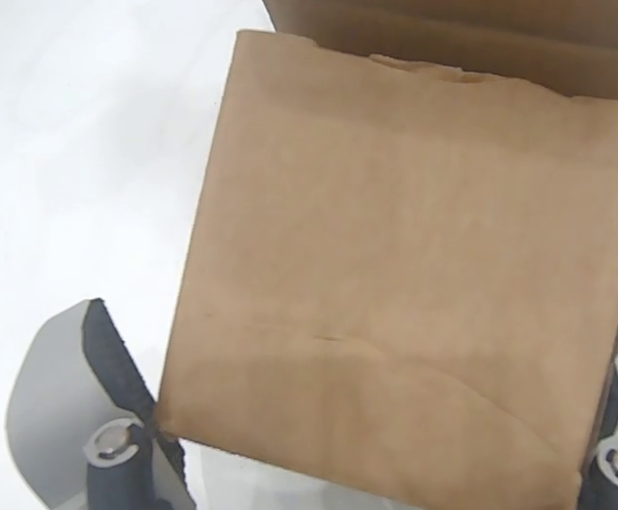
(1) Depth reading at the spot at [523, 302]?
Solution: 0.078 m
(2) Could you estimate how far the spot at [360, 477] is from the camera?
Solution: 0.077 m
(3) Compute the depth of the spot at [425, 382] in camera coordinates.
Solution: 0.078 m
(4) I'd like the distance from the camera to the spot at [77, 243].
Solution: 0.210 m
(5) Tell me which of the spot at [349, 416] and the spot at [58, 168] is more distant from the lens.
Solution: the spot at [58, 168]
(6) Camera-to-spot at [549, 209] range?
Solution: 0.079 m
